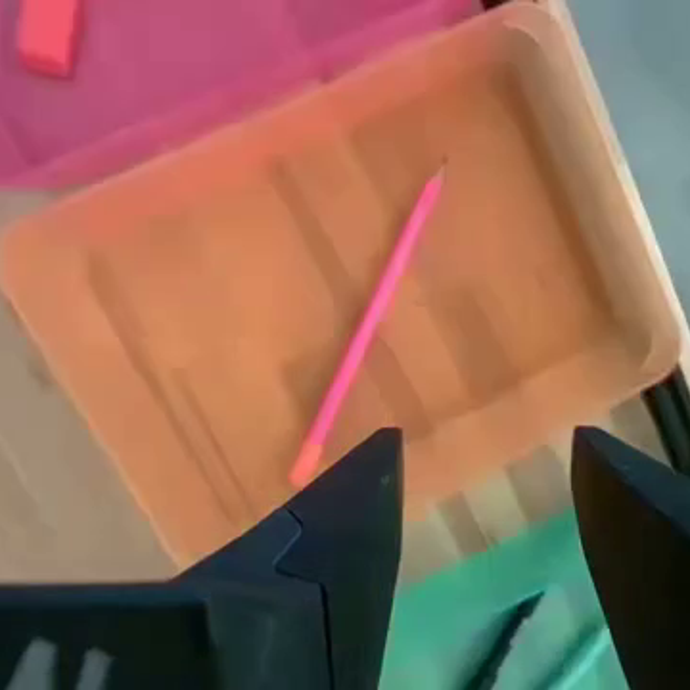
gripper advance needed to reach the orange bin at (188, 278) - 21.0 centimetres
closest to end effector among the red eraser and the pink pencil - the pink pencil
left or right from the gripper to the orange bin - left
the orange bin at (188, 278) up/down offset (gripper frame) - 2.2 centimetres down
